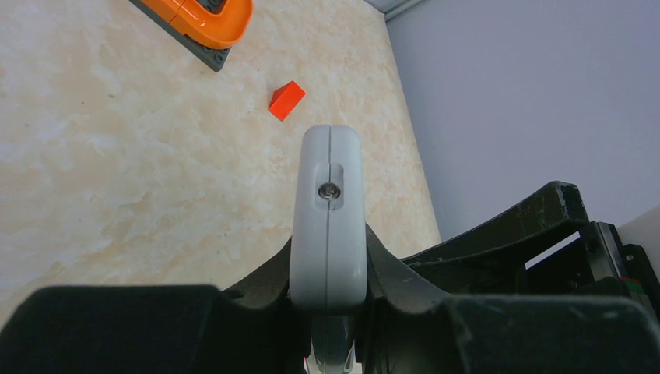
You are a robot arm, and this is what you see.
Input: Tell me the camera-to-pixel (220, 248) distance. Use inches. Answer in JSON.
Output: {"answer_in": 12.8}
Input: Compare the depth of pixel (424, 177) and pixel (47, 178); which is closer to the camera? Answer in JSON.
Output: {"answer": "pixel (47, 178)"}
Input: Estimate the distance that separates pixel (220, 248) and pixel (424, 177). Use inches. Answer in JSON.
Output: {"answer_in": 22.5}
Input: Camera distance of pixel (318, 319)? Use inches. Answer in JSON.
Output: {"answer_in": 3.2}
